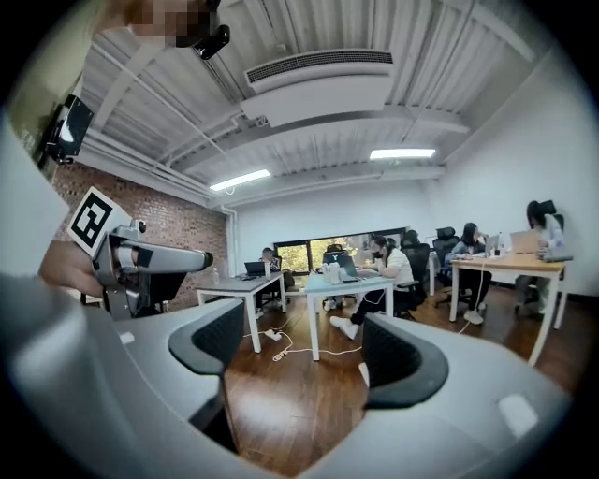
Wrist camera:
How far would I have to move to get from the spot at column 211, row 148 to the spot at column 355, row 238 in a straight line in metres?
Approximately 3.55 meters.
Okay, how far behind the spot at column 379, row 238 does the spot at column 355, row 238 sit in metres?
Around 2.06 meters deeper.
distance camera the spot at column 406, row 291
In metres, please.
The spot at column 406, row 291 sits about 1.14 meters away.
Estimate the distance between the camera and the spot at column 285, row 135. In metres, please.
About 1.68 meters.
